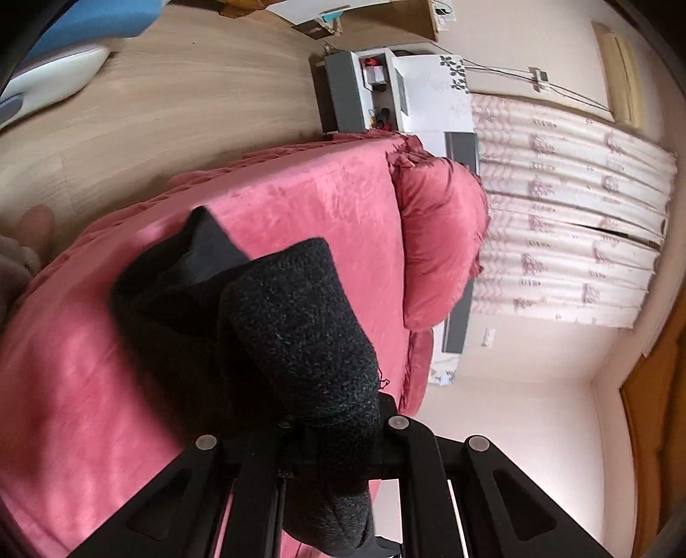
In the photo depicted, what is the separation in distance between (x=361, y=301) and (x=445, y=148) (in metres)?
1.418

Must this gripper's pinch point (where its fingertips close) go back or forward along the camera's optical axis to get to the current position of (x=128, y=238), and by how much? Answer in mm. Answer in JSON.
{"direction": "forward", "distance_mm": 57}

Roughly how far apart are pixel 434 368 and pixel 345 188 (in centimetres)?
262.0

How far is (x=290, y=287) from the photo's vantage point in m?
0.072

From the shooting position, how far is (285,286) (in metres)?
0.072

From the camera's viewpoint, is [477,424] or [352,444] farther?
[477,424]

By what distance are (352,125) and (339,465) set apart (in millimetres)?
1579

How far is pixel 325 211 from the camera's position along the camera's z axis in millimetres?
472

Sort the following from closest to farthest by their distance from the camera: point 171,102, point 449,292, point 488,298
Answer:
point 171,102 < point 449,292 < point 488,298

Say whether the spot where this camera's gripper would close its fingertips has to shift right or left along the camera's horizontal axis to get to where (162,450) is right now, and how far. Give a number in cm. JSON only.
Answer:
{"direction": "left", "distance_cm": 17.3}

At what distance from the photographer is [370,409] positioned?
7.6 cm

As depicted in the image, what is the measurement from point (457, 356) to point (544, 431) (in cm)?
146.1

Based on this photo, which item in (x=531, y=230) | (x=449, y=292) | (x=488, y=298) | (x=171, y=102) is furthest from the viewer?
(x=488, y=298)

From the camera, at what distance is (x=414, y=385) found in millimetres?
1650

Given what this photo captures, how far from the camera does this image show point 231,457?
0.065 metres

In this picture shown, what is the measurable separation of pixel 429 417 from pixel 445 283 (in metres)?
2.032

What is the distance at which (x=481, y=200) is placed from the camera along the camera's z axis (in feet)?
4.514

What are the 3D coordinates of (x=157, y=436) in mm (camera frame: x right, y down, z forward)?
(-173, 133, 181)

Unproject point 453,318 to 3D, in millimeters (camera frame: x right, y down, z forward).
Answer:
(1042, 202, 2274)

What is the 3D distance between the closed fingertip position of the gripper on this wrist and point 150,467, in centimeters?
23.0

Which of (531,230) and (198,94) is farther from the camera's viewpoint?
(531,230)

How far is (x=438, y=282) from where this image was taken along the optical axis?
1.177 m

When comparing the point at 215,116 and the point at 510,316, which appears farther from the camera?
the point at 510,316

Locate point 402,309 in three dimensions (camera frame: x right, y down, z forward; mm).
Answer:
(308, 62, 1285)

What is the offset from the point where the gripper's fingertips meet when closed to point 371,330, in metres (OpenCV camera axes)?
(0.096, 0.066, 0.655)

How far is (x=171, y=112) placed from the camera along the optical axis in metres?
0.535

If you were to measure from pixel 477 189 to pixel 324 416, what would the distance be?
5.446 ft
